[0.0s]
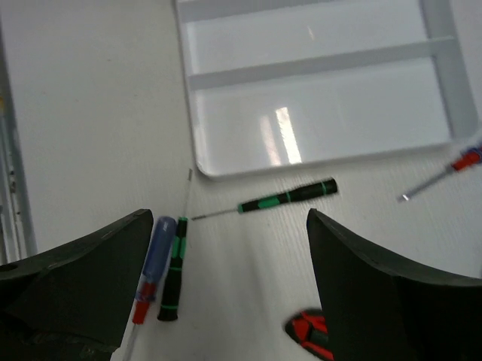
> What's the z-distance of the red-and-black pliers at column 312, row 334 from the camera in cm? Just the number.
26.5
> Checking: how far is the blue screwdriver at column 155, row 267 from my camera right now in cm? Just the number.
28.3
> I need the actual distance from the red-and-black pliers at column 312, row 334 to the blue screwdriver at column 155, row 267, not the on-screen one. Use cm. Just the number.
16.0
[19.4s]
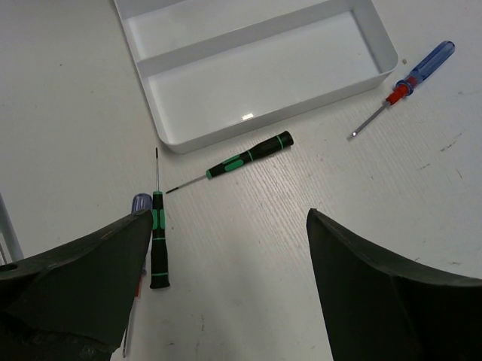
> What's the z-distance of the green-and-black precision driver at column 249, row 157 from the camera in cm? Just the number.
31.5
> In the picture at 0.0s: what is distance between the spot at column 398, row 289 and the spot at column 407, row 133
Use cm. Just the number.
28.5
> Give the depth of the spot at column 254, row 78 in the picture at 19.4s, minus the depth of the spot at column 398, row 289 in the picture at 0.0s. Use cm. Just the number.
27.4
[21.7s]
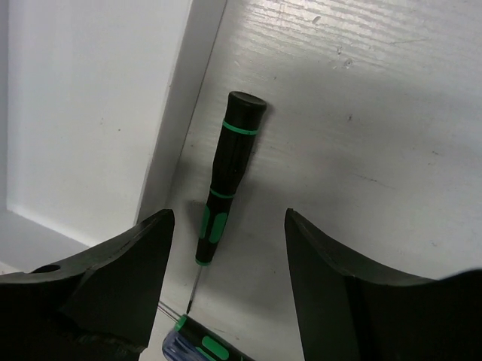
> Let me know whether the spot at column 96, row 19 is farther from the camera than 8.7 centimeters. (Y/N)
Y
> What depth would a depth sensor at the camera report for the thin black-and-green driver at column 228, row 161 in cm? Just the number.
13.8
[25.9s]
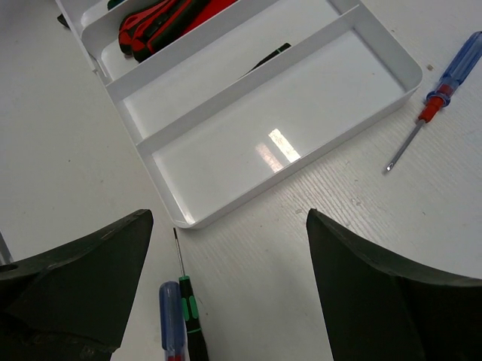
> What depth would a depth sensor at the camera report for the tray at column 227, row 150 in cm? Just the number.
31.1
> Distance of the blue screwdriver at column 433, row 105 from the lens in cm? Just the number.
27.2
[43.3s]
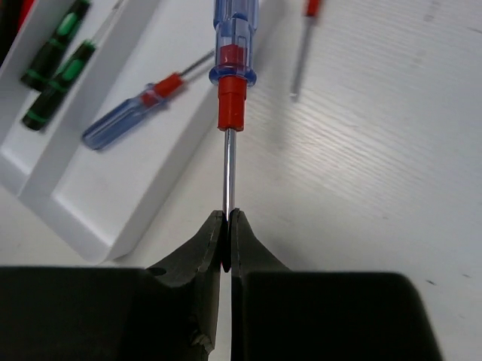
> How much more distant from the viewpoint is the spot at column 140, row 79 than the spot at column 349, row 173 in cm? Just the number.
4.3
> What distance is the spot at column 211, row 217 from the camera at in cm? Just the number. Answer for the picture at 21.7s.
15.3
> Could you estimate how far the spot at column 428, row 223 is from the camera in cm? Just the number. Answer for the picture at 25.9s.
26.5
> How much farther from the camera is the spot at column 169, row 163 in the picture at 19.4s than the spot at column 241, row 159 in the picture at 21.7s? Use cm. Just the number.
18.6
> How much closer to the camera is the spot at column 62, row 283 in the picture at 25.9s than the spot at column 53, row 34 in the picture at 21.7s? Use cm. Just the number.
6.6
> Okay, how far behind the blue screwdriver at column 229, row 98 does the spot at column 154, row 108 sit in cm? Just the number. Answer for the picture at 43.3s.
11.3
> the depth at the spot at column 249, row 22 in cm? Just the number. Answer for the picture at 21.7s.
12.6
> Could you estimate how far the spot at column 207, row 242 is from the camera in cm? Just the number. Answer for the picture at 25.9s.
29.6
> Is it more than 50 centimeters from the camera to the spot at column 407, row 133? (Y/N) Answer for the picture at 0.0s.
N
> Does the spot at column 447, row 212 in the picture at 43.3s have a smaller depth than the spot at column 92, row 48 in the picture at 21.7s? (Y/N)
N
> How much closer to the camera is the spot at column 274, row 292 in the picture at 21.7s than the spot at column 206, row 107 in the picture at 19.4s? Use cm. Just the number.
15.6
